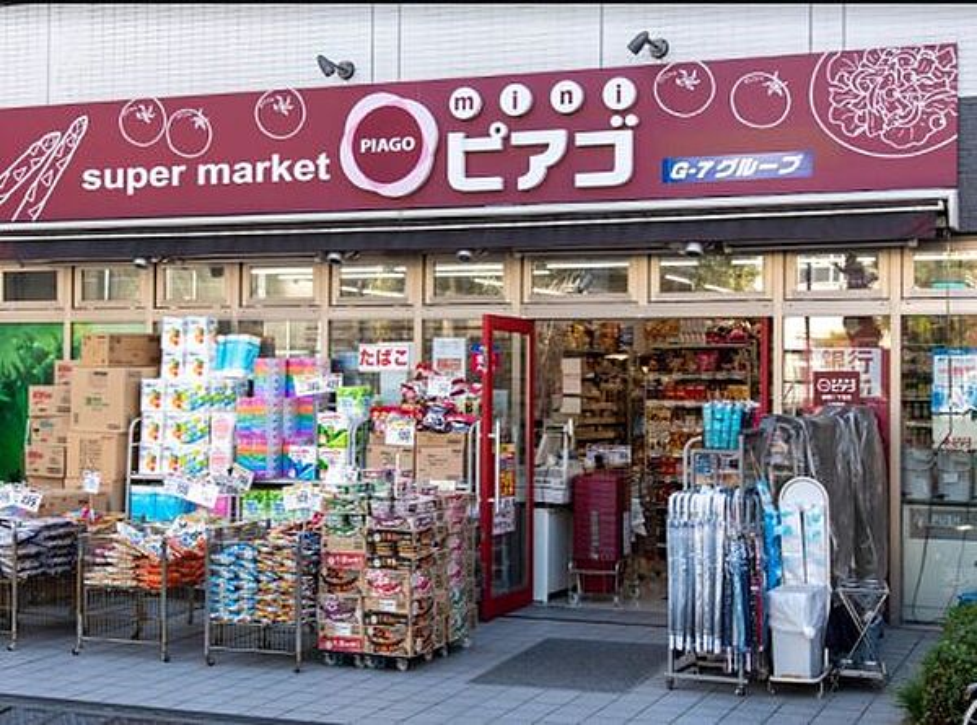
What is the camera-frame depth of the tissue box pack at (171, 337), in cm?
1322.7
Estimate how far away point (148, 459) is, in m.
13.070
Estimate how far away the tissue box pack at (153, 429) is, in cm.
1308.6
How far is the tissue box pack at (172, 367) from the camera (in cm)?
1314.8
